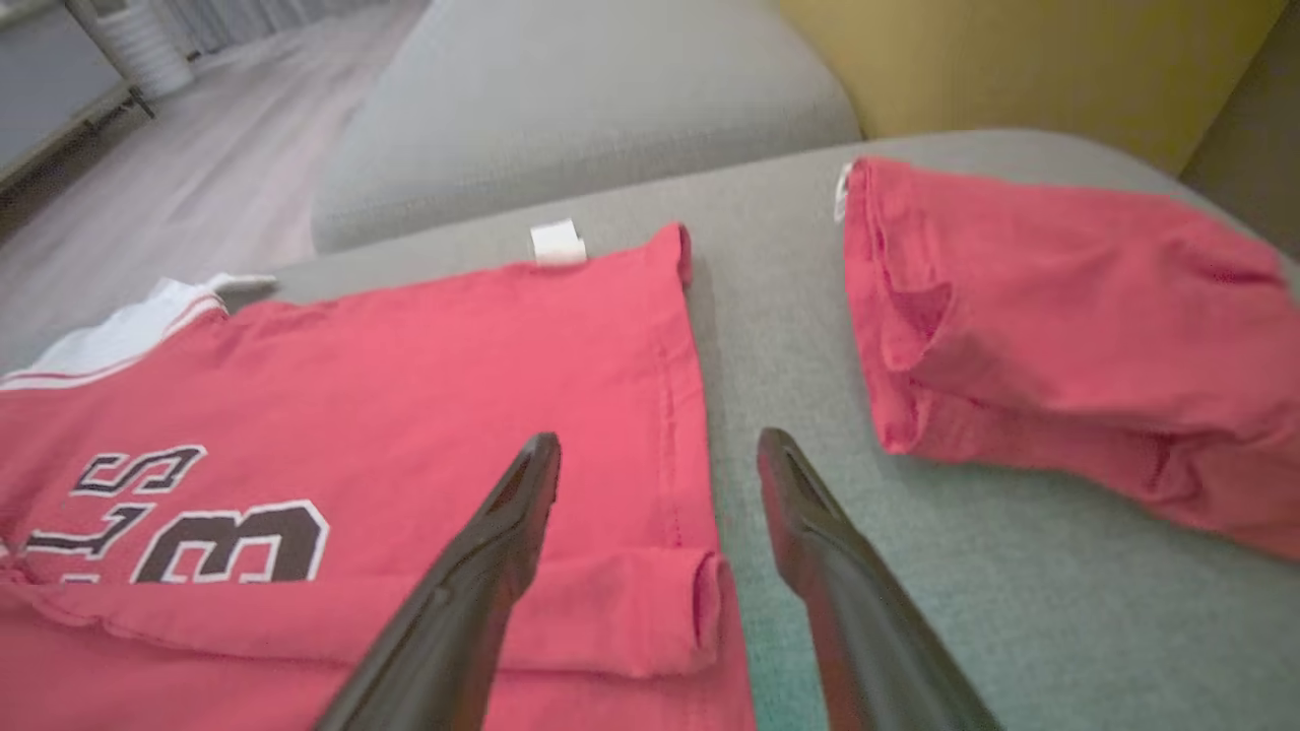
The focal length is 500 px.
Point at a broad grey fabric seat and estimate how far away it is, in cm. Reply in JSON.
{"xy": [553, 100], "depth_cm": 46.8}
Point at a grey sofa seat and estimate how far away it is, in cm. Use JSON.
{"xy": [1117, 622], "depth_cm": 13.4}
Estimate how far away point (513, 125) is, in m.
0.459
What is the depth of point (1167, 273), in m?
0.160
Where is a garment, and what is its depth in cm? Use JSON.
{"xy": [259, 470], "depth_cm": 20.2}
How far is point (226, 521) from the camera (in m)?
0.190
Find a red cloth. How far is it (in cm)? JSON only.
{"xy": [1077, 318], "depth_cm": 15.4}
